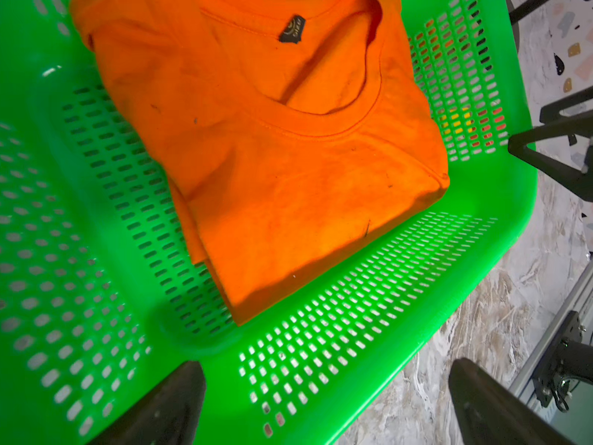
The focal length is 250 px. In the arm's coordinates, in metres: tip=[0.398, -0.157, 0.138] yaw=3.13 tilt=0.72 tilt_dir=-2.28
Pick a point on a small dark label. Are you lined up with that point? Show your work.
Small dark label: at (292, 28)
Going straight down, the gripper lands at: (262, 311)
Gap right in the image: about 0.014 m
Gap up in the image: about 0.191 m
Image right, in the arm's axes = (cos(yaw), sin(yaw)) = (cos(3.13), sin(3.13)) = (-1.000, 0.012)
Image up, in the arm's axes = (-sin(yaw), cos(yaw)) = (-0.012, -1.000)
Move = gap right * image right + gap up * image up = 0.014 * (-1.000, 0.012) + 0.191 * (-0.012, -1.000) = (-0.016, -0.191) m
New position = tip + move = (0.398, -0.157) + (-0.016, -0.191) = (0.382, -0.348) m
Length of the move = sqrt((-0.016)^2 + (-0.191)^2) = 0.192 m
Lined up (within 0.02 m)? 0.192 >= 0.02, so no
